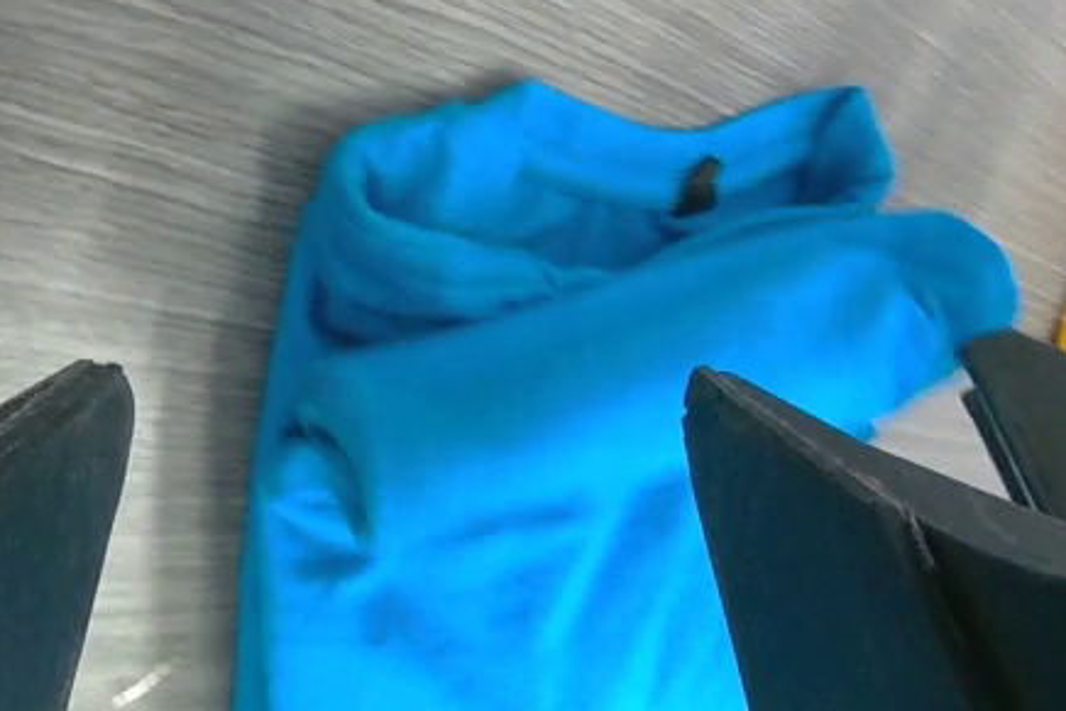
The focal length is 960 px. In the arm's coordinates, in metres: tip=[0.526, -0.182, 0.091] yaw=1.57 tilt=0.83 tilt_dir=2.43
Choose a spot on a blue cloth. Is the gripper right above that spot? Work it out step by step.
Blue cloth: at (482, 621)
Spot straight below the gripper: (221, 281)
Offset right in the image ≈ 0.041 m
Offset up in the image ≈ -0.078 m
Image right, in the arm's axes = (cos(yaw), sin(yaw)) = (cos(1.57), sin(1.57)) = (0.001, 1.000)
Image up, in the arm's axes = (-sin(yaw), cos(yaw)) = (-1.000, 0.001)
Move = offset right * image right + offset up * image up = 0.041 * (0.001, 1.000) + (-0.078) * (-1.000, 0.001) = (0.078, 0.041) m
New position = tip + move = (0.526, -0.182) + (0.078, 0.041) = (0.604, -0.141) m
Length of the move = sqrt(0.078^2 + 0.041^2) = 0.088 m
Lined up (within 0.02 m)? 0.088 >= 0.02, so no
